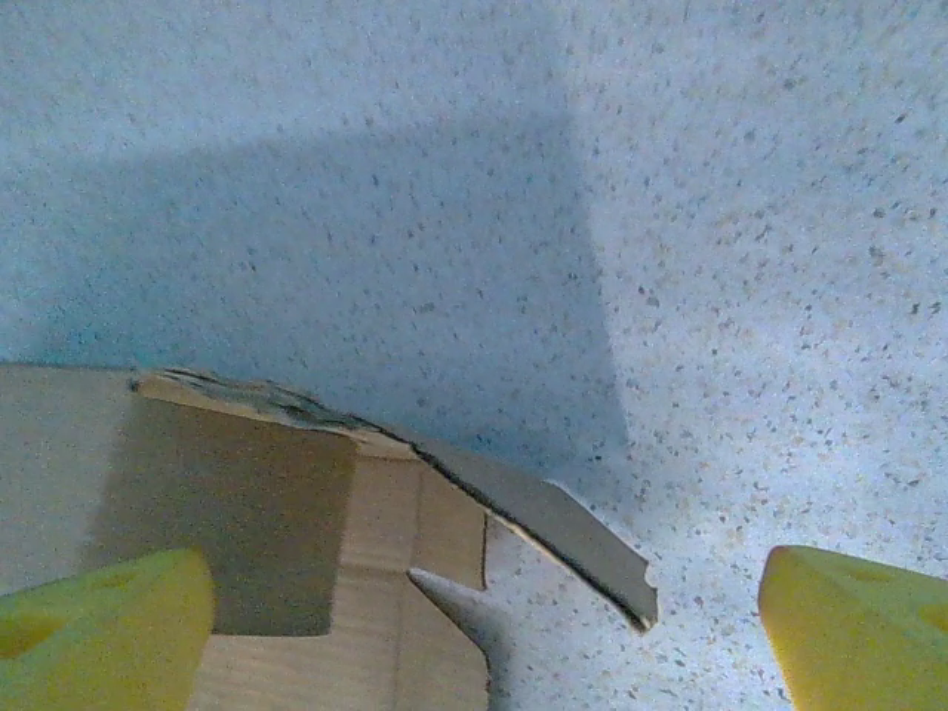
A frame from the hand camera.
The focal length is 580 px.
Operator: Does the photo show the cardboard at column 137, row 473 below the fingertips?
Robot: No
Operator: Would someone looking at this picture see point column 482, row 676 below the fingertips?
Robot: Yes
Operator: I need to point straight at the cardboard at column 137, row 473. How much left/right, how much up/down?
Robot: Left by 0.069 m, up by 0.001 m
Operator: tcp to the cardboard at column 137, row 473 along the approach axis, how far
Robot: Around 0.025 m
